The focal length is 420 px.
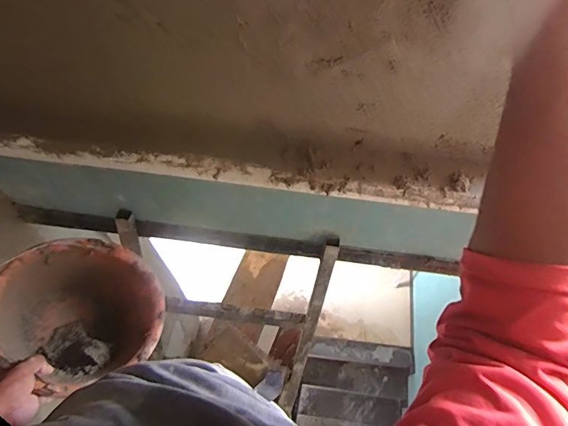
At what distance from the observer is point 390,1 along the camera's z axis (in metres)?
0.418

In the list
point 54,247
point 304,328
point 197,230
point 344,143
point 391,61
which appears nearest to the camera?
point 391,61

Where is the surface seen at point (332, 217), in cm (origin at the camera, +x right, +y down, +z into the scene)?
(11.6, 1.1, 101.4)

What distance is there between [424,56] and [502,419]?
1.232 feet

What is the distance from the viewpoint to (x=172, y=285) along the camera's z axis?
2.447 meters

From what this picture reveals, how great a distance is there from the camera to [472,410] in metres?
0.265

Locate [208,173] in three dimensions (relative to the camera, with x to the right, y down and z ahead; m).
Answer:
(-0.116, -0.061, 0.647)

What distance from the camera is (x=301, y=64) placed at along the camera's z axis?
0.517 meters

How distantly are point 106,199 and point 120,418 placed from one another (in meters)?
0.794

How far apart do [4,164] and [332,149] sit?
742 mm

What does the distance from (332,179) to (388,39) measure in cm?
22.5

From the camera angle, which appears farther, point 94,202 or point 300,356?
point 300,356

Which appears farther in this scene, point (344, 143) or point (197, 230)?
point (197, 230)

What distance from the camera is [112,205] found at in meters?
1.079

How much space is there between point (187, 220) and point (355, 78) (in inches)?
26.84

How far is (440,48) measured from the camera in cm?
46.3

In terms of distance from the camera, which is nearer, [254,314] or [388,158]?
[388,158]

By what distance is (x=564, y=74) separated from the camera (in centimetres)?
25.3

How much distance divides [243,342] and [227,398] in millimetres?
1091

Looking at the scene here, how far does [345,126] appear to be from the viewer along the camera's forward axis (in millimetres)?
608

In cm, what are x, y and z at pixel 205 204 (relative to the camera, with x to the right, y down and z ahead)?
(-19.0, -2.1, 102.8)

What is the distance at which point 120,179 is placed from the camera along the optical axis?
1.003m

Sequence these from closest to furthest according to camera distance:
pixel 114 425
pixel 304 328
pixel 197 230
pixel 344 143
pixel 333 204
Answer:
1. pixel 114 425
2. pixel 344 143
3. pixel 333 204
4. pixel 197 230
5. pixel 304 328
